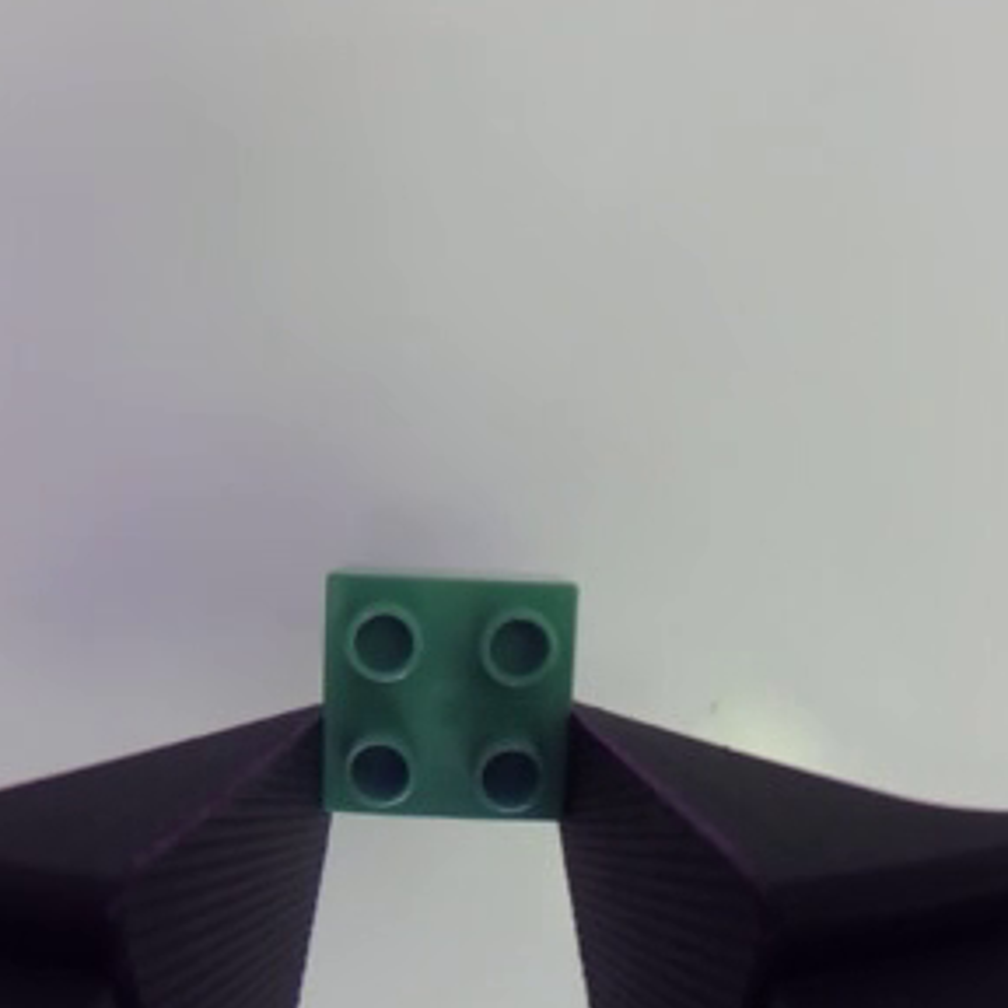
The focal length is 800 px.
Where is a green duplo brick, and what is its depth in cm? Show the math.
Position in the image: (456, 698)
Opposite edges: (322, 691), (570, 701)
Size in pixels = sqrt((570 - 322)**2 + (701 - 691)**2) = 248 px
Actual size ~ 3.2 cm
Depth = focal length * actual size / size in pixels = 800 * 3.2 / 248 = 10.3 cm
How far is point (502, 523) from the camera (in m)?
0.16
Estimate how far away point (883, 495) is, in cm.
16.2
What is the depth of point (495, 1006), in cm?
15.0
